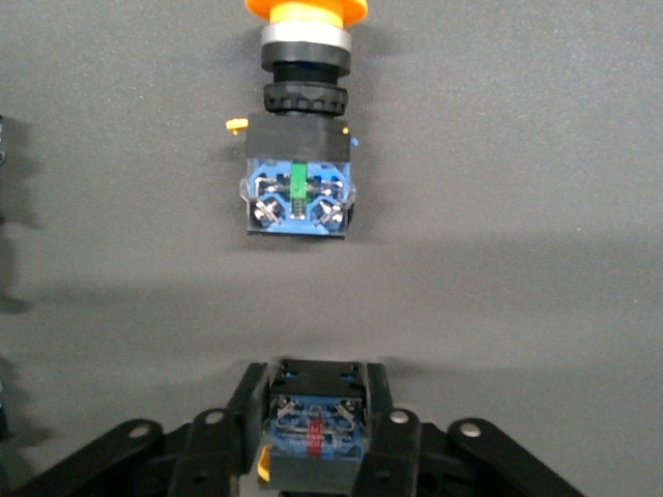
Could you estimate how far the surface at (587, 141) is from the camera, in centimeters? I'd say 15cm.
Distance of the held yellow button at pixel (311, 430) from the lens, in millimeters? About 141mm.
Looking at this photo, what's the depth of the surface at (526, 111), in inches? 6in, roughly.
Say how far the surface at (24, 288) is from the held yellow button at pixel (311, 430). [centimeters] That's roughly 13cm.
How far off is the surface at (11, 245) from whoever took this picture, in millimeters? It's 159mm away.
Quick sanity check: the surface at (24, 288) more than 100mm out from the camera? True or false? true
